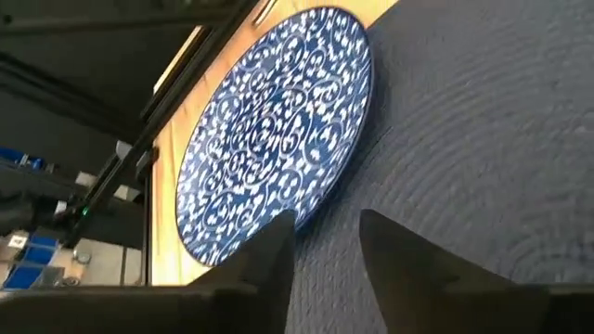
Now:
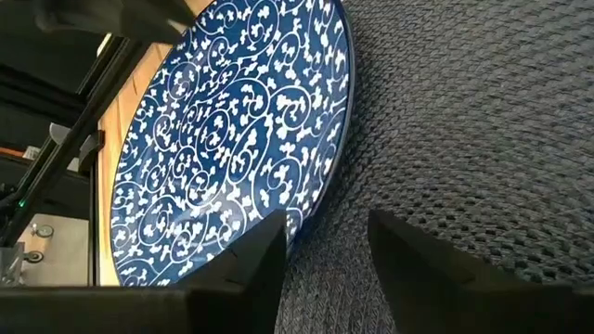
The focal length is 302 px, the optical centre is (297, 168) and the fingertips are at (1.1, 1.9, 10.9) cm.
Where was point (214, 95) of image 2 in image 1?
[259, 108]
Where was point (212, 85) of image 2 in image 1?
[255, 103]
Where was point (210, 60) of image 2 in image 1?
[251, 88]
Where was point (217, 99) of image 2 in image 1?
[262, 110]
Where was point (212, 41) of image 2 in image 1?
[251, 74]
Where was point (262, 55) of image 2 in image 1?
[295, 71]
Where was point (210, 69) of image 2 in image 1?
[251, 94]
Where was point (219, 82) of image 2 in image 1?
[261, 99]
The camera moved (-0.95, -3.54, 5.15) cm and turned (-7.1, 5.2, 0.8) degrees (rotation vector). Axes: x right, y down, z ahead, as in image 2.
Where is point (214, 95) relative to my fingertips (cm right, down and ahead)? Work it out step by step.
In image 1: (259, 108)
Lens distortion: small
Without the rotation = (259, 108) rotated by (7.1, -5.2, -0.8) degrees = (228, 67)
Shift in y = 67 − 95 = -28 px
Pixels from centre = 67 − 168 = -101 px
Depth = (focal length × move down − pixels from centre × move ahead) / shift = (302 × (-3.54) − (-101) × 5.15) / (-28) = (-1069.08 − (-520.15)) / (-28) = -548.93 / (-28) = 19.6 cm
Right of the camera = (x − centre x) × depth / focal length = (214 − 297) × 19.6 / 302 = -5.4 cm
Down from the camera = (y − centre y) × depth / focal length = (95 − 168) × 19.6 / 302 = -4.7 cm
Offset = (right, down, depth) − fingertips = (-5.4, -4.7, 19.6) − (1.1, 1.9, 10.9) = (-6.5, -6.6, 8.7) cm
Is that point where the fingertips would close? no
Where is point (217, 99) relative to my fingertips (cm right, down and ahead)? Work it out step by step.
In image 1: (262, 110)
Lens distortion: small
Without the rotation = (262, 110) rotated by (7.1, -5.2, -0.8) degrees = (231, 70)
Shift in y = 70 − 99 = -29 px
Pixels from centre = 70 − 168 = -98 px
Depth = (focal length × move down − pixels from centre × move ahead) / shift = (302 × (-3.54) − (-98) × 5.15) / (-29) = (-1069.08 − (-504.7)) / (-29) = -564.38 / (-29) = 19.5 cm
Right of the camera = (x − centre x) × depth / focal length = (217 − 297) × 19.5 / 302 = -5.2 cm
Down from the camera = (y − centre y) × depth / focal length = (99 − 168) × 19.5 / 302 = -4.5 cm
Offset = (right, down, depth) − fingertips = (-5.2, -4.5, 19.5) − (1.1, 1.9, 10.9) = (-6.3, -6.4, 8.6) cm
Is that point where the fingertips would close? no
